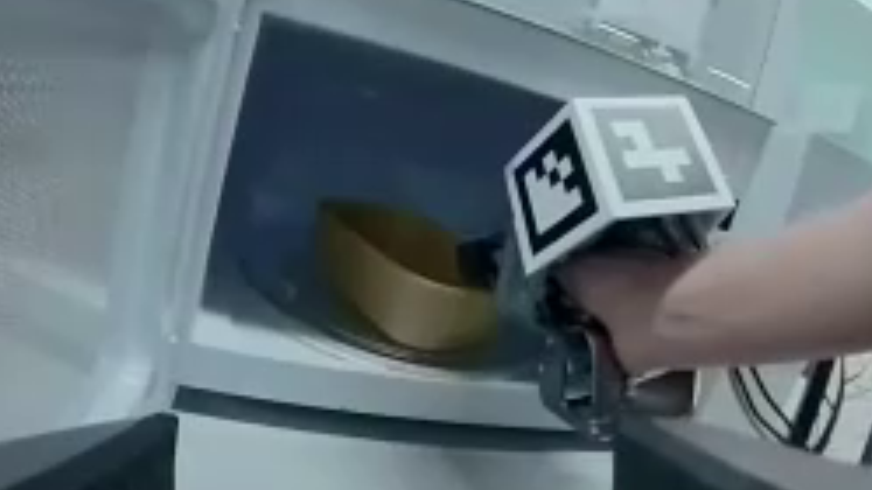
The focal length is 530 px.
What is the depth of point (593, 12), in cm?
121.1
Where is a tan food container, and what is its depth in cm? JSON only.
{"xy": [397, 271], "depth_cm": 32.2}
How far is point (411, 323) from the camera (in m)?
0.322
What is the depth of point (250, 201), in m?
0.520
